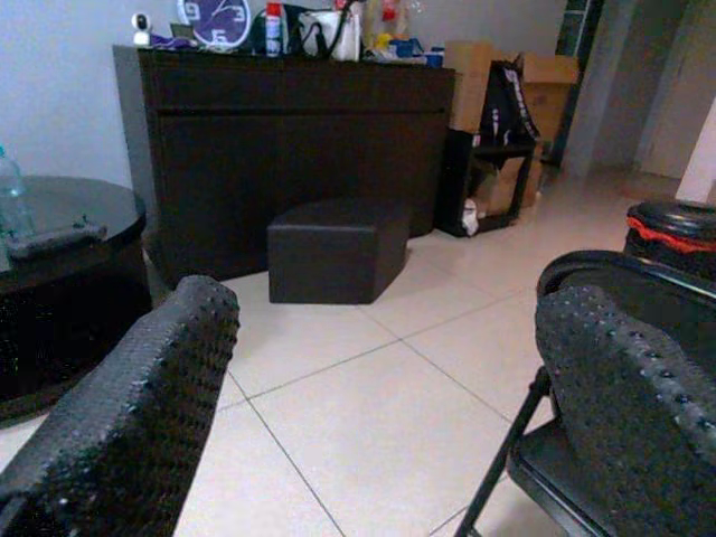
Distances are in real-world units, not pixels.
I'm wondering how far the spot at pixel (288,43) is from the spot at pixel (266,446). 1511 millimeters
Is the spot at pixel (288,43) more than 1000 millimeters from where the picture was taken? yes
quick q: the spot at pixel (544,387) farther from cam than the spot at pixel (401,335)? no
